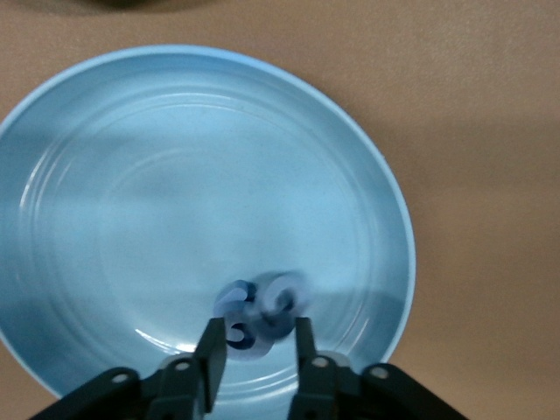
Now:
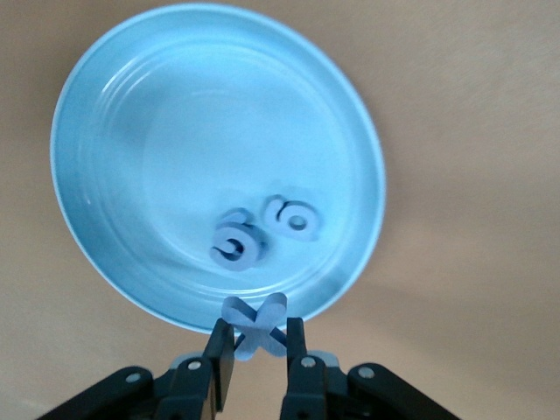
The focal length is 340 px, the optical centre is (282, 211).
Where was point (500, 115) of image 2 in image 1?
[512, 81]
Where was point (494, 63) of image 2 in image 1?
[487, 23]
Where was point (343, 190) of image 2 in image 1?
[354, 223]
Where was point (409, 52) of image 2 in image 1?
[382, 40]
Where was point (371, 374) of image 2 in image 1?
on the gripper
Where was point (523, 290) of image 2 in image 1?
out of view
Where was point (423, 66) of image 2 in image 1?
[404, 50]
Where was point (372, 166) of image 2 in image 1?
[384, 187]
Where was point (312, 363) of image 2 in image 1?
on the gripper
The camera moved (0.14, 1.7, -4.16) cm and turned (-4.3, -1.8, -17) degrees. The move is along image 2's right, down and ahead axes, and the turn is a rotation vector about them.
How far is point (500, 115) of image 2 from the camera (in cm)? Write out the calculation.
Match in image 1: (512, 81)
Lens distortion: small
Without the rotation = (512, 81) rotated by (4.3, 1.8, 17) degrees = (567, 127)
Disparity in x = 567 − 500 = 67 px
Pixels from centre = 567 − 282 = 285 px
Depth = (focal length × move right − pixels from centre × move ahead) / disparity = (340 × 0.14 − 285 × (-4.16)) / 67 = (47.6 − (-1185.6)) / 67 = 1233.2 / 67 = 18.4 cm
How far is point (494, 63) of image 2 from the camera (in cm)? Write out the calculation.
Match in image 1: (487, 23)
Lens distortion: small
Without the rotation = (487, 23) rotated by (4.3, 1.8, 17) degrees = (563, 59)
Disparity in x = 563 − 494 = 69 px
Pixels from centre = 563 − 282 = 281 px
Depth = (focal length × move right − pixels from centre × move ahead) / disparity = (340 × 0.14 − 281 × (-4.16)) / 69 = (47.6 − (-1168.96)) / 69 = 1216.56 / 69 = 17.6 cm
